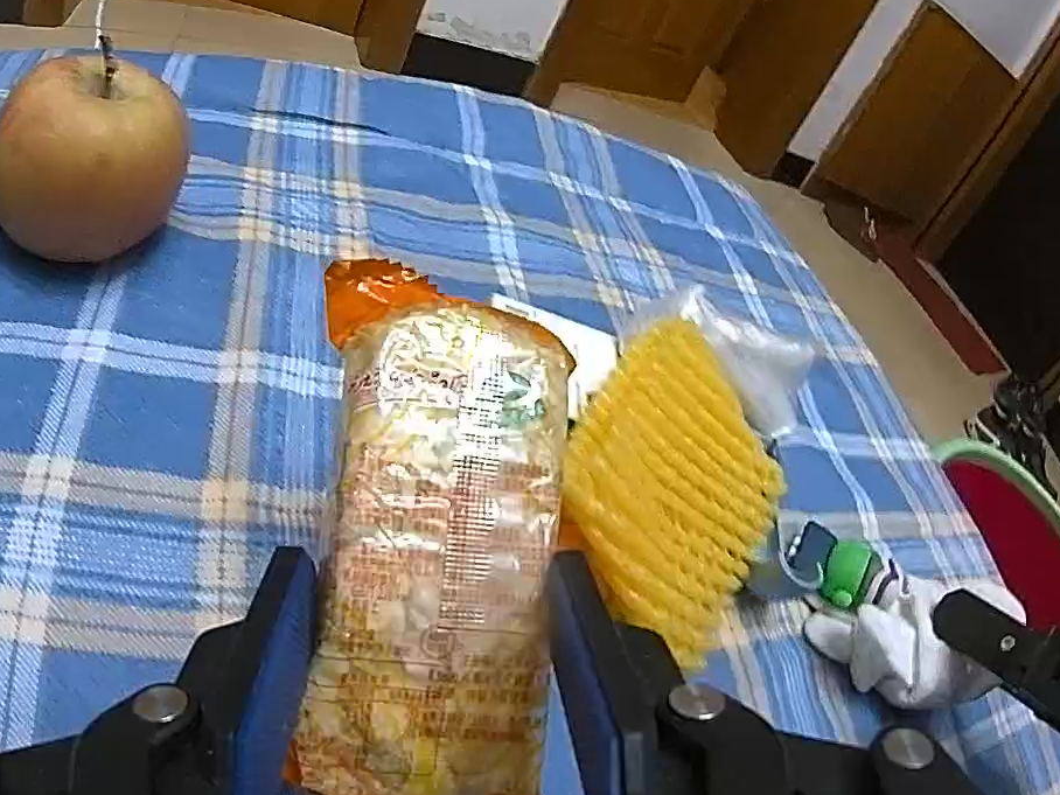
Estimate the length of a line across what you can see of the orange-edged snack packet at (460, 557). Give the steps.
Real span ≈ 3.5 cm
Endpoints: (331, 547), (548, 565)
Span in the image = √((548 − 331)² + (565 − 547)²) = 218 px
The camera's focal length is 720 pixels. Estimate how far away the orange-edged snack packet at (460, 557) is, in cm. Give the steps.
Depth = focal length × real span ÷ span in the image = 720 × 3.5 ÷ 218 = 11.6 cm
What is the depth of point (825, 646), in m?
0.206
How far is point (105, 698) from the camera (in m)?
0.132
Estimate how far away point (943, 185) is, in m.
2.320
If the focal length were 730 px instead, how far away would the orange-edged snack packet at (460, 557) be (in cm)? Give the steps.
Depth = focal length × real span ÷ span in the image = 730 × 3.5 ÷ 218 = 11.7 cm
